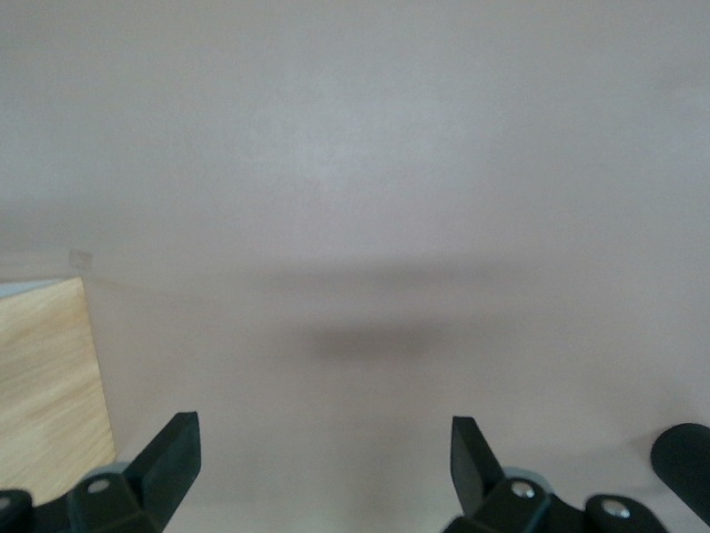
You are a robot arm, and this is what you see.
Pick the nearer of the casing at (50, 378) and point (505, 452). casing at (50, 378)
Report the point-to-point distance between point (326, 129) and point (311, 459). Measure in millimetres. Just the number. 423
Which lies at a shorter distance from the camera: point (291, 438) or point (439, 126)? point (439, 126)
